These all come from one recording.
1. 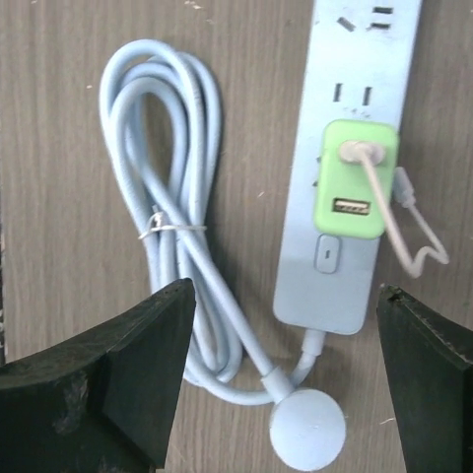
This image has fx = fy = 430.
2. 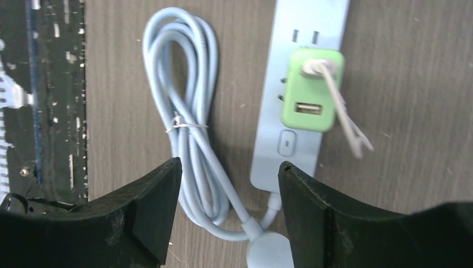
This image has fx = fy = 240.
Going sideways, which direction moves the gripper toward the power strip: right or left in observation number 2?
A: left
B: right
B: right
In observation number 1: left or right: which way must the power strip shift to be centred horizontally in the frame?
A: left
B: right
A: left
